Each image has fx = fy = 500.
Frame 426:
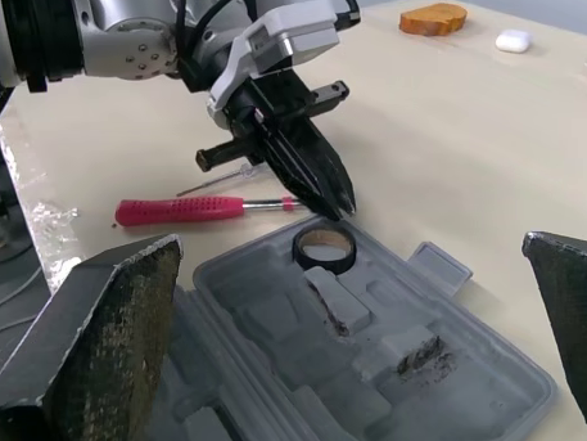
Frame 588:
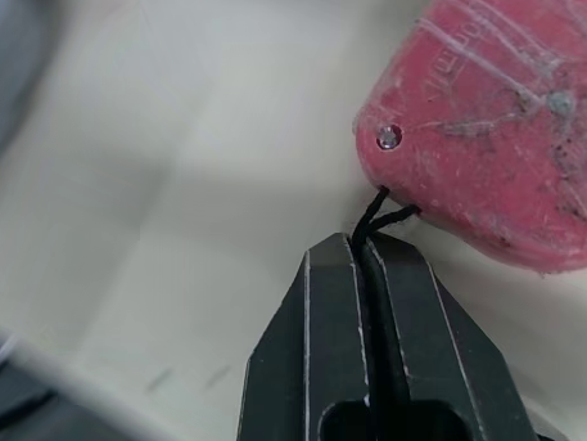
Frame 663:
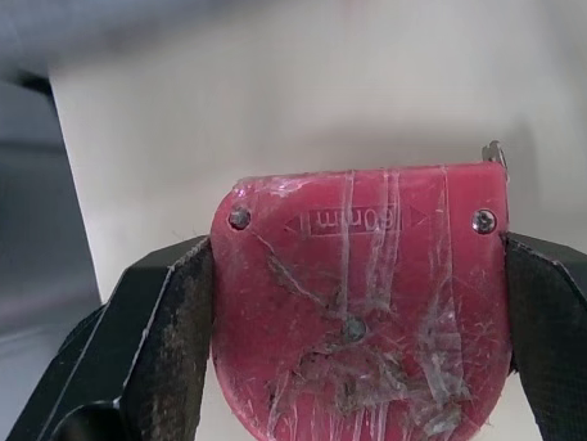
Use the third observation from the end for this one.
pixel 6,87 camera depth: 32 cm.
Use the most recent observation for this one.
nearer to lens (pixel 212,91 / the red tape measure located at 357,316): The red tape measure located at 357,316.
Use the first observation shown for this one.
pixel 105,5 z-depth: 32 cm.
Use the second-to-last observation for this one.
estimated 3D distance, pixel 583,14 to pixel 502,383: 6 cm.
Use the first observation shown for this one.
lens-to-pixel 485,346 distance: 28 cm.
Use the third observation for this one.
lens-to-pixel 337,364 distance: 9 cm.
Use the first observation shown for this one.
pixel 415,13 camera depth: 77 cm.
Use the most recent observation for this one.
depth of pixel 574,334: 7 cm.
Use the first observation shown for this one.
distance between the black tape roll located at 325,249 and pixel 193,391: 13 cm.
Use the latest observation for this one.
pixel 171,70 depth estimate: 13 cm.
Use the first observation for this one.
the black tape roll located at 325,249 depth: 35 cm.
